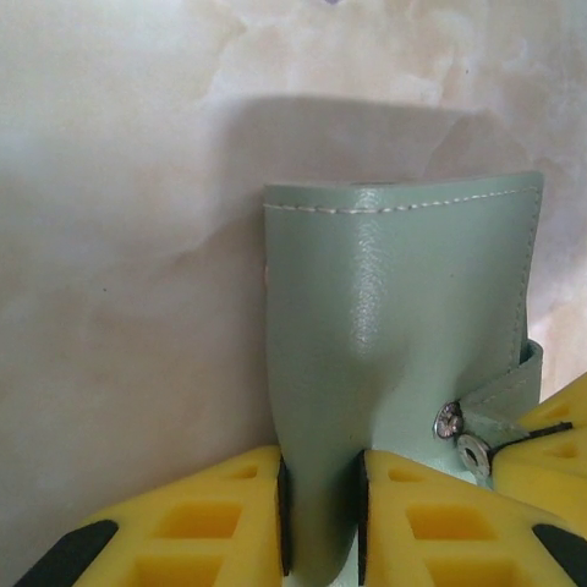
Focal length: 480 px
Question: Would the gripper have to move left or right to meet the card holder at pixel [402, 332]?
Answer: right

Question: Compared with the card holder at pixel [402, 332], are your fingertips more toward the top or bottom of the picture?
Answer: bottom

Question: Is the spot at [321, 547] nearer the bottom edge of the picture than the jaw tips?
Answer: yes

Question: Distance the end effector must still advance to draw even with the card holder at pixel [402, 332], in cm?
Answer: about 0.6 cm

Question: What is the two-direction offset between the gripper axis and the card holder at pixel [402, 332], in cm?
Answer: right 1.4 cm, up 2.8 cm

